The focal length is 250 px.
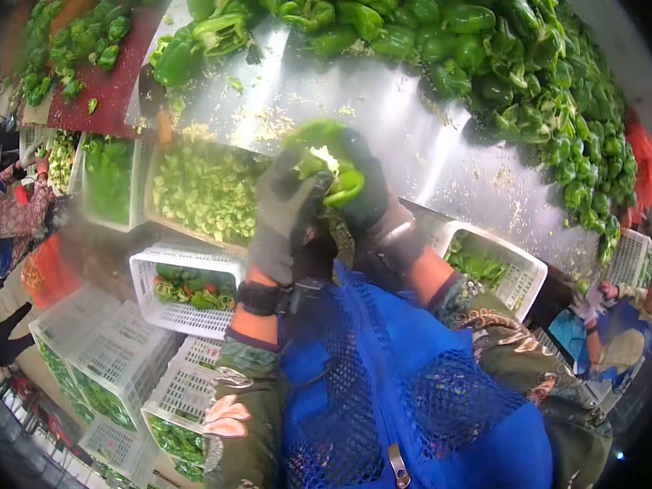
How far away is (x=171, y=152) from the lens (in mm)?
728

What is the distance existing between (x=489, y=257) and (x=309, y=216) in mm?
806

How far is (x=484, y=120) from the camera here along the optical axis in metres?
0.498

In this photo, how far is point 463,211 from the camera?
0.575 metres

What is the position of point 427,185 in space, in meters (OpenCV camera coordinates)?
(0.242, -0.135, 0.547)

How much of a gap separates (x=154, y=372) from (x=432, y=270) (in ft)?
4.065

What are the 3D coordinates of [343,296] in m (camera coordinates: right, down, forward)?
(0.022, 0.066, 0.315)

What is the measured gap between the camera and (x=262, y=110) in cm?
46.8

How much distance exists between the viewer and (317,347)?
1.041 ft

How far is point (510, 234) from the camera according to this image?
0.595 m

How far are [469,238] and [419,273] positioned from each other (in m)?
0.601

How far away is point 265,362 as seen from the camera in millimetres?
275

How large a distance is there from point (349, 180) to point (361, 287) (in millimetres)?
124

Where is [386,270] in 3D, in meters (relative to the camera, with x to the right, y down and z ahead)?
(0.081, 0.035, 0.328)

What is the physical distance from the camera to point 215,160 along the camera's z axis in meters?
0.718

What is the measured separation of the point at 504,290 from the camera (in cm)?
80.6
